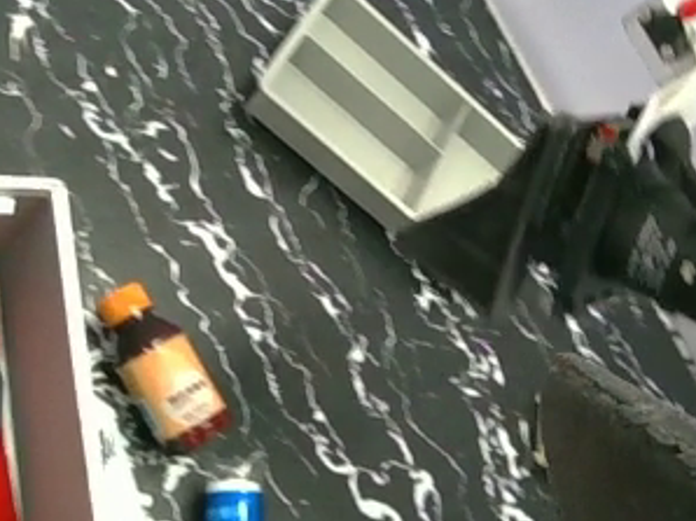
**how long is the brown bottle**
The maximum extent of the brown bottle is roughly 0.099 m.

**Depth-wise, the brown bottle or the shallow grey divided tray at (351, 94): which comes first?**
When the brown bottle and the shallow grey divided tray at (351, 94) are compared by distance to the camera, the closer is the brown bottle.

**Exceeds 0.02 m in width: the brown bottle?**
Yes

